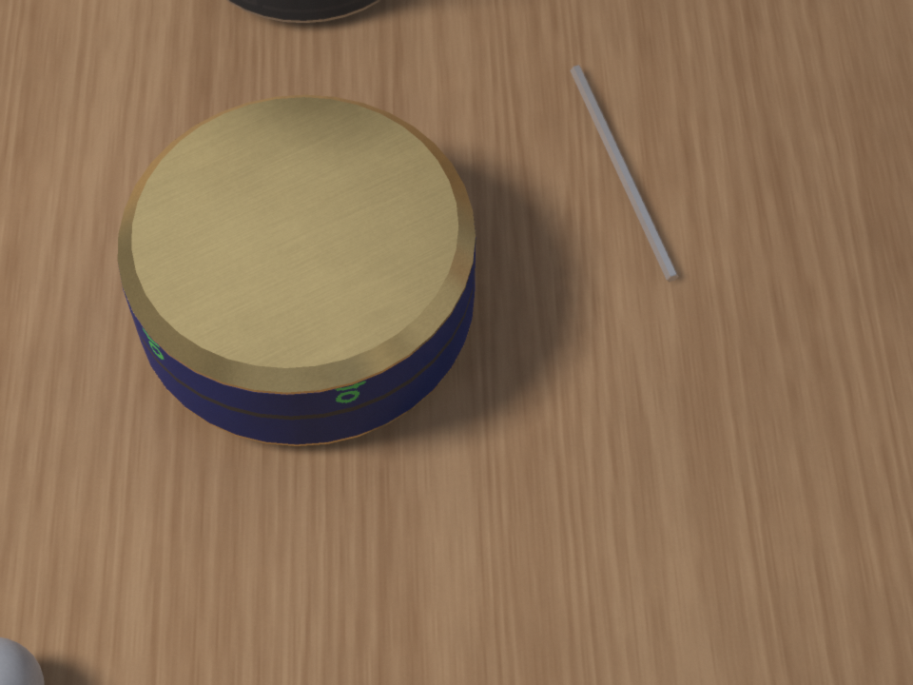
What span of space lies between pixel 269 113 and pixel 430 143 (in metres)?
0.040

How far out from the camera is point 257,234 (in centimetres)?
37.3

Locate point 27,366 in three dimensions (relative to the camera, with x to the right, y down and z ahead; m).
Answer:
(-0.107, 0.006, 0.395)

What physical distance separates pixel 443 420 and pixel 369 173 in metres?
0.063

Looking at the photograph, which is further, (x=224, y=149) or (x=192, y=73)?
(x=192, y=73)

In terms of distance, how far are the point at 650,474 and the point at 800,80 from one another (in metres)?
0.130

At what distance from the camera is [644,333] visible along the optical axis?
1.312ft

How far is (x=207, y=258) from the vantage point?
36.9cm

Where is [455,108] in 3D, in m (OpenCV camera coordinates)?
(0.000, -0.064, 0.436)

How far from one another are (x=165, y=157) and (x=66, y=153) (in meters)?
0.057

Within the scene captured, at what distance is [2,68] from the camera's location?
44.3 centimetres

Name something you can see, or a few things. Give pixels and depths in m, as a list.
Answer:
- can [300, 268]: 0.368 m

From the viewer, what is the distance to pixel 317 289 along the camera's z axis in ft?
1.197

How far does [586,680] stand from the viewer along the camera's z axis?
355 mm

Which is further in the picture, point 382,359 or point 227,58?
point 227,58

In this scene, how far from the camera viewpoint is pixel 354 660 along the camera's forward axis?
1.171 ft

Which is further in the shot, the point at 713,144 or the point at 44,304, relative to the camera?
the point at 713,144

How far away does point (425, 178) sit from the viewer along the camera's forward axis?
14.99 inches
